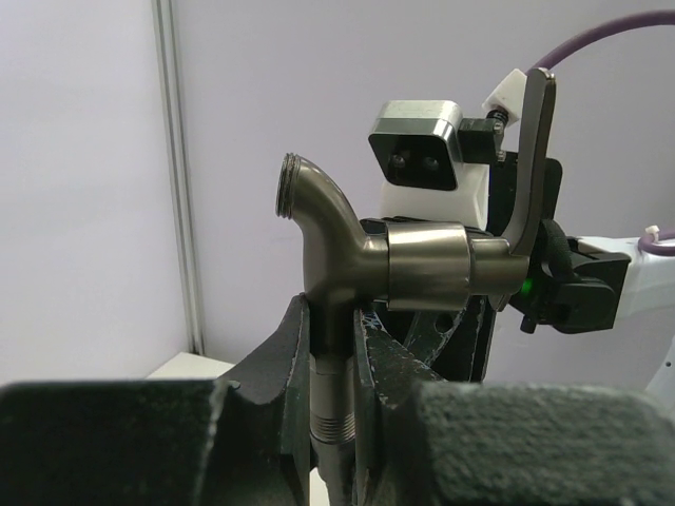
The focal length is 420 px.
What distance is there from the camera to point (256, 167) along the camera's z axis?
805mm

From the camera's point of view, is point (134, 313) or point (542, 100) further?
point (134, 313)

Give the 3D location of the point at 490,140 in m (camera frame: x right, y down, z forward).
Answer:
(0.069, -0.054, 0.189)

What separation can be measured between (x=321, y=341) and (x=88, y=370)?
0.741m

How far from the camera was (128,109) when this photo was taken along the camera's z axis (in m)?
0.721

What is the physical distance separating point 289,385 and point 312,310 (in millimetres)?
57

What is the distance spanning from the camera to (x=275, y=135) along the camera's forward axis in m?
0.773

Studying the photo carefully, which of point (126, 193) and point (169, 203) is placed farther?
point (169, 203)

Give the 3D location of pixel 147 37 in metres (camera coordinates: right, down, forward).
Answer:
(-0.349, -0.402, 0.740)

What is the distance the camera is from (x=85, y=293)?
69.1cm

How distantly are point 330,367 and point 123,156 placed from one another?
28.85 inches

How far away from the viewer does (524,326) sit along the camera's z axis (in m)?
0.300

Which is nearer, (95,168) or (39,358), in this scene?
(39,358)

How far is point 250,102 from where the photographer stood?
0.771 metres

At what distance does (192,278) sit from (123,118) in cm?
35.9

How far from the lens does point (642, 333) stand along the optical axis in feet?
2.180

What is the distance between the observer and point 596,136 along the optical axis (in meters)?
0.604

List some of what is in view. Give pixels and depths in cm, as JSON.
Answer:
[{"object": "spout", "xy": [306, 200], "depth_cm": 12.4}, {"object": "lever handle", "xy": [536, 158], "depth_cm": 12.6}, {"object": "metal faucet", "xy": [422, 269], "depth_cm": 12.8}]
